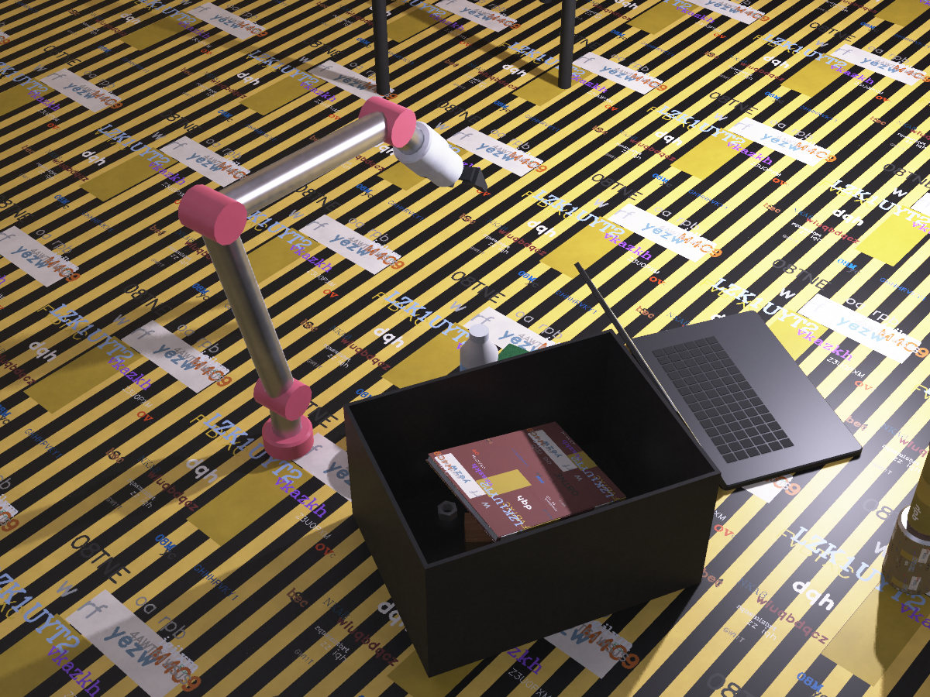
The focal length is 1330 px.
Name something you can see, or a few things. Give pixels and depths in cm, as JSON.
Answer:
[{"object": "laptop", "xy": [740, 396], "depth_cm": 208.0}]

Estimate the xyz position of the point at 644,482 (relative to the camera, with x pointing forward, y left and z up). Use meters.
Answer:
(1.906, -0.256, -0.192)

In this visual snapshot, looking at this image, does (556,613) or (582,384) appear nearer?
(556,613)

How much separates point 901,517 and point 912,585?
0.101 m

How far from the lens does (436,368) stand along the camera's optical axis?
2.149 m

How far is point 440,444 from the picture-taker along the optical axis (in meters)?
1.890

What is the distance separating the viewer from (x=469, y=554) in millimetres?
1581

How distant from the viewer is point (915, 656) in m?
1.736

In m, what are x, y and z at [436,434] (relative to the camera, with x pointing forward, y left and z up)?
(1.872, 0.040, -0.120)

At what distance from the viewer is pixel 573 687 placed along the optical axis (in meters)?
1.701

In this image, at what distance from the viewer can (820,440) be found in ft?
6.597

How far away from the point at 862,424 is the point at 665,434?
1.410ft

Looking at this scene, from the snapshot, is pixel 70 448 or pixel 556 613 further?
pixel 70 448

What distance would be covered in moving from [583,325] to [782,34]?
3.643ft

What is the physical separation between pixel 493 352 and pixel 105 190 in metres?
0.932

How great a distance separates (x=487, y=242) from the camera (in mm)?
2397

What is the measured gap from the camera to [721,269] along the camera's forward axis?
233.9 cm
